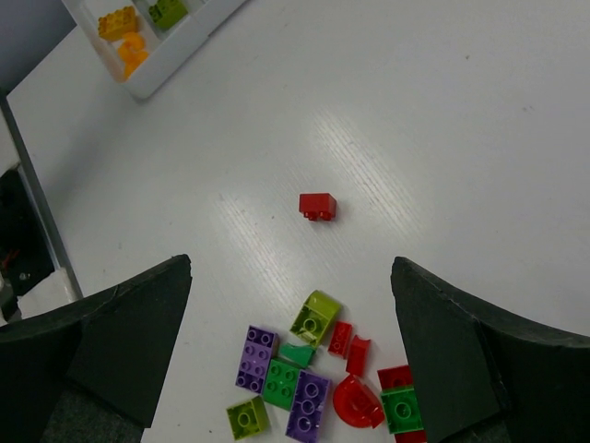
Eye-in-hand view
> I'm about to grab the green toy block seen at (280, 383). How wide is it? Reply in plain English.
The green toy block seen at (280, 383) has a width of 0.031 m.
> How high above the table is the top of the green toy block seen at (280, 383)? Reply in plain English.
The top of the green toy block seen at (280, 383) is 0.023 m above the table.
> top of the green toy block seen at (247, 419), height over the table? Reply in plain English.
The top of the green toy block seen at (247, 419) is 0.022 m above the table.
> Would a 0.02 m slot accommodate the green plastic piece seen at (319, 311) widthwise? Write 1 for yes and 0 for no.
0
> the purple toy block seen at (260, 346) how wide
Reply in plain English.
The purple toy block seen at (260, 346) measures 0.030 m across.
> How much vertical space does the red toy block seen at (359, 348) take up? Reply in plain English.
As it sits, the red toy block seen at (359, 348) is 0.018 m tall.
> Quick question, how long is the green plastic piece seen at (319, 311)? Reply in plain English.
Measured end to end, the green plastic piece seen at (319, 311) is approximately 0.050 m.
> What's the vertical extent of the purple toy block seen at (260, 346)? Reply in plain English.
The purple toy block seen at (260, 346) stands 0.022 m high.
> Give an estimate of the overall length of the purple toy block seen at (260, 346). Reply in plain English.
Along its longest axis, the purple toy block seen at (260, 346) measures 0.059 m.
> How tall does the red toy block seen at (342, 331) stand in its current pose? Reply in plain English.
The red toy block seen at (342, 331) rises 0.017 m from the table.
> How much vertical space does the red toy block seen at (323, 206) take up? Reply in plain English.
The red toy block seen at (323, 206) rises 0.031 m from the table.
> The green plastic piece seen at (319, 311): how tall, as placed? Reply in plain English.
The green plastic piece seen at (319, 311) stands 0.023 m high.
